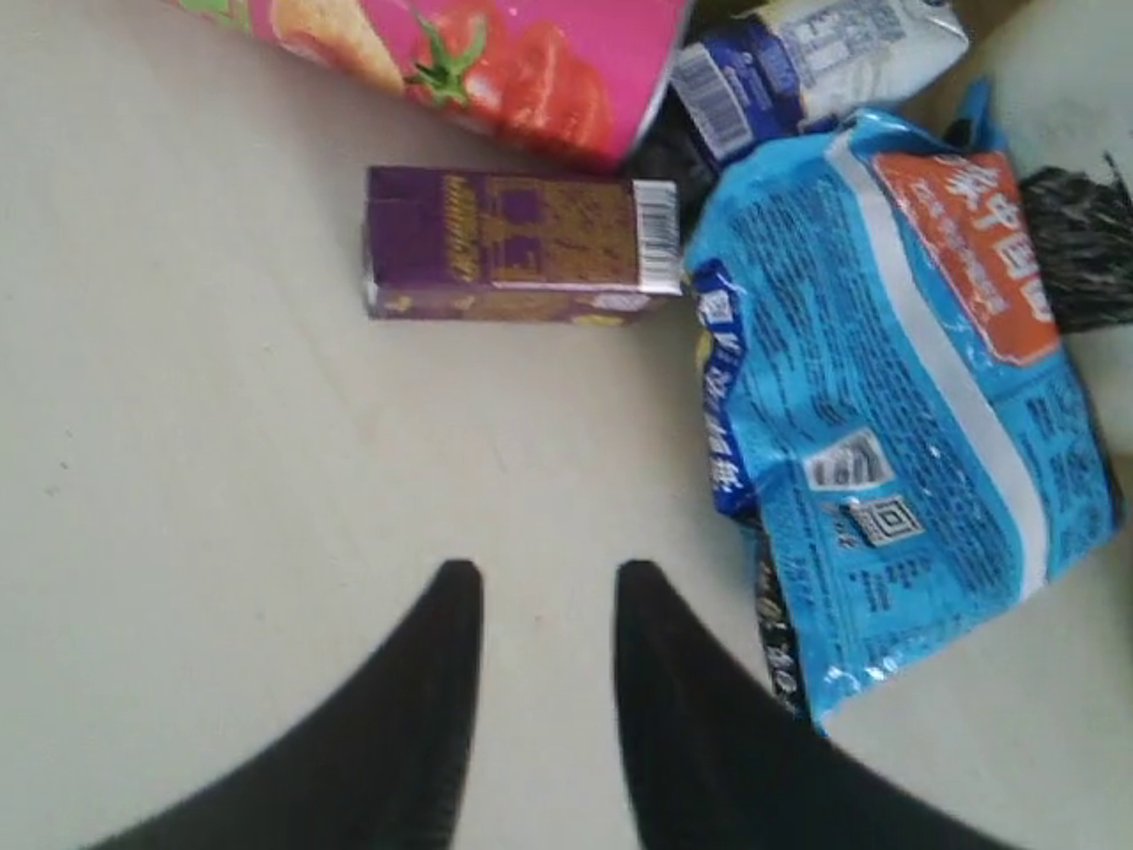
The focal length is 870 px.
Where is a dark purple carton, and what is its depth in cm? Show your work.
Position in the image: (485, 247)
Endpoints: (365, 241), (678, 251)
Apparent span = √((678 - 365)² + (251 - 241)²) = 313 px
Real span ≈ 8.6 cm
Depth = focal length × real span / apparent span = 870 × 8.6 / 313 = 23.9 cm
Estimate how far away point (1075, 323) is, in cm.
28.4
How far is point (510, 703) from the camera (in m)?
0.27
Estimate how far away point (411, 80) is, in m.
0.25
